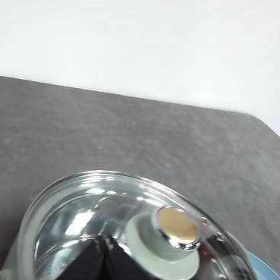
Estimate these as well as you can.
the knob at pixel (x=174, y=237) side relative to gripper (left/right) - right
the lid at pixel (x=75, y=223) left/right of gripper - left
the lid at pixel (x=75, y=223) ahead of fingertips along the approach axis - 222 millimeters
